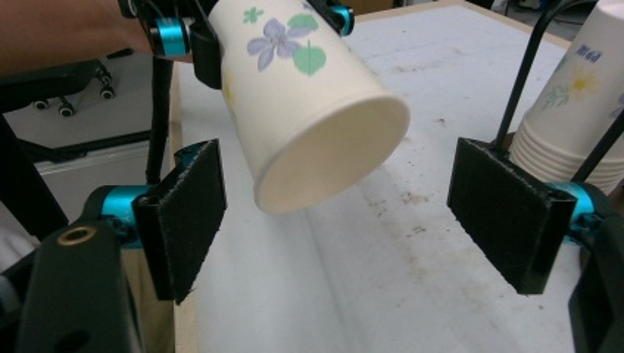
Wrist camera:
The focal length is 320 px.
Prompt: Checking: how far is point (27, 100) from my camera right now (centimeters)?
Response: 35.2

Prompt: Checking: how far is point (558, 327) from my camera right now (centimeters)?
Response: 17.7

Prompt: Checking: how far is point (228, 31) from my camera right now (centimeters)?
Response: 12.6

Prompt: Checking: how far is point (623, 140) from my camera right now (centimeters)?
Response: 19.0

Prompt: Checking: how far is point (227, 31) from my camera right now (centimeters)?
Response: 12.7

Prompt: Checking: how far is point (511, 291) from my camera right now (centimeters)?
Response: 19.3

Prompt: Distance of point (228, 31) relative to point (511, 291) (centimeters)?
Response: 21.1

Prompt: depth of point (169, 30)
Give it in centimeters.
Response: 12.9

